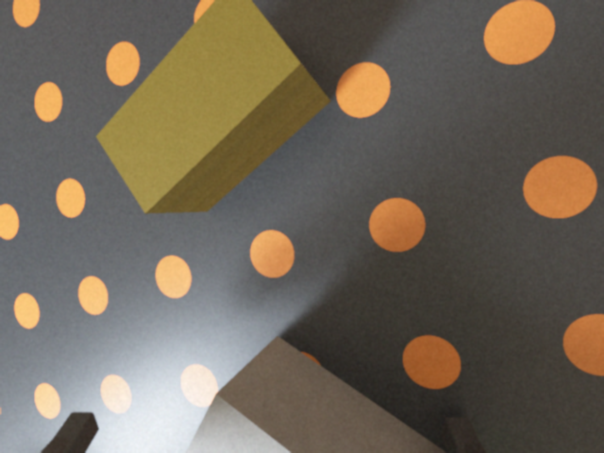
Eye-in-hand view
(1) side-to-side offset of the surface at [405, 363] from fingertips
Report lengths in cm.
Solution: 3.9 cm right, approximately.
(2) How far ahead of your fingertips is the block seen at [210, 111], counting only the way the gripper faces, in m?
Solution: Roughly 0.021 m ahead of the tips.
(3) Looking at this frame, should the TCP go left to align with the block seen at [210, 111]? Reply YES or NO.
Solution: YES
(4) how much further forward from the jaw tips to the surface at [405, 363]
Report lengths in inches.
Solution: The surface at [405, 363] is 0.4 in ahead.
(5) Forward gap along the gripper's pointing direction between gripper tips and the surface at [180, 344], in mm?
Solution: Approx. 31 mm.
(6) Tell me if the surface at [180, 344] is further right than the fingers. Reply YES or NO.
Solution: NO
